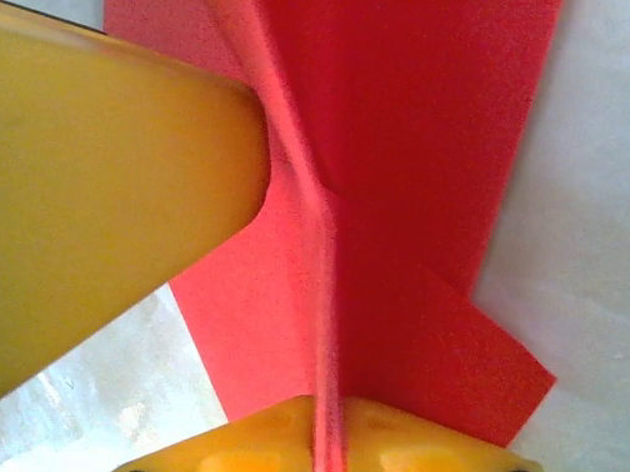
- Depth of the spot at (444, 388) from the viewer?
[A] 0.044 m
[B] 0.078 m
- B
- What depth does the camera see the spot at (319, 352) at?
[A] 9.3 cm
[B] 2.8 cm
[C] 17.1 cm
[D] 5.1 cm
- A
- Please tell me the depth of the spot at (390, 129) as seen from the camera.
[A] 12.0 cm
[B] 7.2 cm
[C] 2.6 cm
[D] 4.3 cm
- B
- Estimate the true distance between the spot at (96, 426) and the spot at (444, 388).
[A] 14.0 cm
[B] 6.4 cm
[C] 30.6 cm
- A
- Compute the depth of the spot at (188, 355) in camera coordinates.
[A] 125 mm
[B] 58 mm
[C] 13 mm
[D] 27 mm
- A
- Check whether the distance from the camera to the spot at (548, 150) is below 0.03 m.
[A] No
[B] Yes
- A
